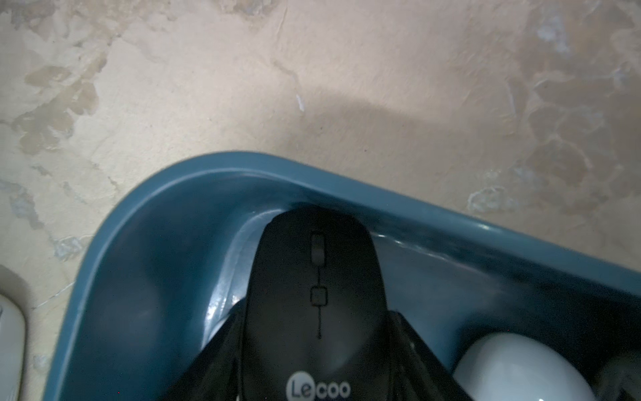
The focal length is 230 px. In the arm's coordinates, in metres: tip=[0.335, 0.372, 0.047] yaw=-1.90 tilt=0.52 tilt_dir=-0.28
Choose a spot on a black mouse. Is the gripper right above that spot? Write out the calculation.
Black mouse: at (312, 264)
Spot straight below the gripper: (318, 327)
Gap right in the image ≈ -0.002 m
Gap up in the image ≈ 0.027 m
Image right, in the arm's axes = (cos(yaw), sin(yaw)) = (cos(-1.90), sin(-1.90)) = (-0.323, -0.946)
Image up, in the arm's axes = (-sin(yaw), cos(yaw)) = (0.946, -0.323)
Move = gap right × image right + gap up × image up = -0.002 × (-0.323, -0.946) + 0.027 × (0.946, -0.323) = (0.026, -0.007) m
New position = tip + move = (0.335, 0.372) + (0.026, -0.007) = (0.361, 0.365) m
Distance to move = √(0.026² + (-0.007)²) = 0.027 m
Lined up (within 0.02 m)? 0.027 ≥ 0.02, so no
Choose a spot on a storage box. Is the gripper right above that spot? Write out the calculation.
Storage box: at (139, 243)
Spot straight below the gripper: (318, 327)
Gap right in the image ≈ -0.061 m
Gap up in the image ≈ 0.034 m
Image right, in the arm's axes = (cos(yaw), sin(yaw)) = (cos(-1.90), sin(-1.90)) = (-0.323, -0.946)
Image up, in the arm's axes = (-sin(yaw), cos(yaw)) = (0.946, -0.323)
Move = gap right × image right + gap up × image up = -0.061 × (-0.323, -0.946) + 0.034 × (0.946, -0.323) = (0.052, 0.047) m
New position = tip + move = (0.335, 0.372) + (0.052, 0.047) = (0.387, 0.419) m
Distance to move = √(0.052² + 0.047²) = 0.070 m
Lined up (within 0.02 m)? 0.070 ≥ 0.02, so no
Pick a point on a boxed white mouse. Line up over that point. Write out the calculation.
Boxed white mouse: at (513, 364)
Spot straight below the gripper: (318, 327)
Gap right in the image ≈ 0.088 m
Gap up in the image ≈ -0.019 m
Image right, in the arm's axes = (cos(yaw), sin(yaw)) = (cos(-1.90), sin(-1.90)) = (-0.323, -0.946)
Image up, in the arm's axes = (-sin(yaw), cos(yaw)) = (0.946, -0.323)
Move = gap right × image right + gap up × image up = 0.088 × (-0.323, -0.946) + (-0.019) × (0.946, -0.323) = (-0.046, -0.077) m
New position = tip + move = (0.335, 0.372) + (-0.046, -0.077) = (0.289, 0.295) m
Distance to move = √((-0.046)² + (-0.077)²) = 0.090 m
Lined up already (within 0.02 m)? 0.090 ≥ 0.02, so no
